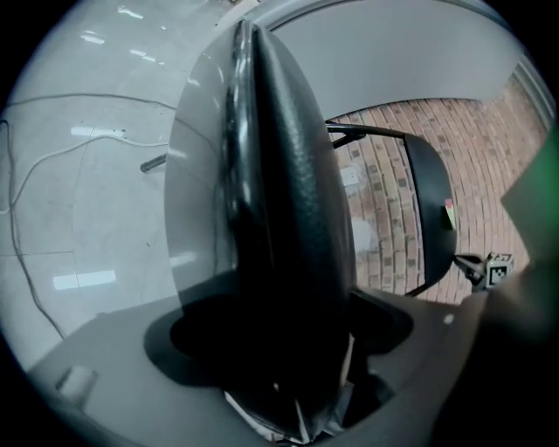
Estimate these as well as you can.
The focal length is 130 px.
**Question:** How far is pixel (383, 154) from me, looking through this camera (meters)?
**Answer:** 0.487

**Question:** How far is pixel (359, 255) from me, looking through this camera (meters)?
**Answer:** 0.568

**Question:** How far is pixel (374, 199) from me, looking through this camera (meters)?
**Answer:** 0.526

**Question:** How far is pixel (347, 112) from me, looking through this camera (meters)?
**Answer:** 0.488

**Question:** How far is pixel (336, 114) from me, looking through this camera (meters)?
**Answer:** 0.511

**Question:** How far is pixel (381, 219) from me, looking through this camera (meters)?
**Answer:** 0.513

